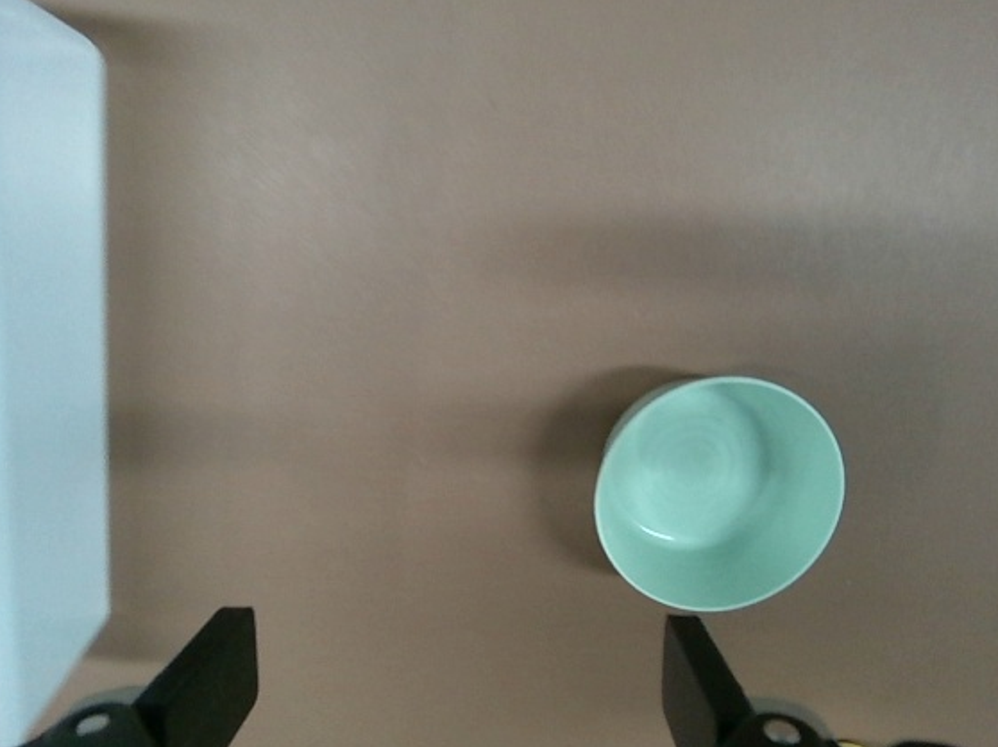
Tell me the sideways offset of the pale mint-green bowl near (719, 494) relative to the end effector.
right: 5.0 inches
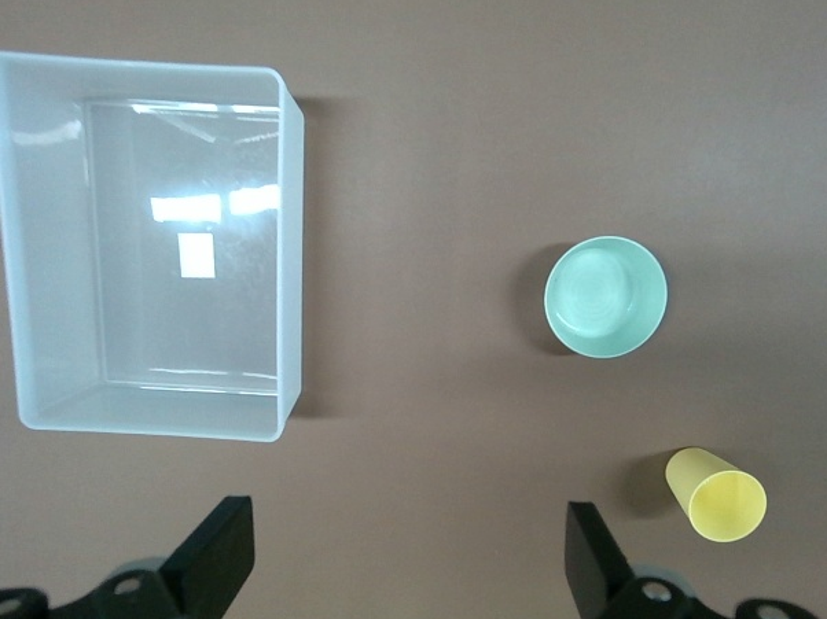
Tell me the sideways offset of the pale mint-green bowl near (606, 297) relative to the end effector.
right: 7.1 inches
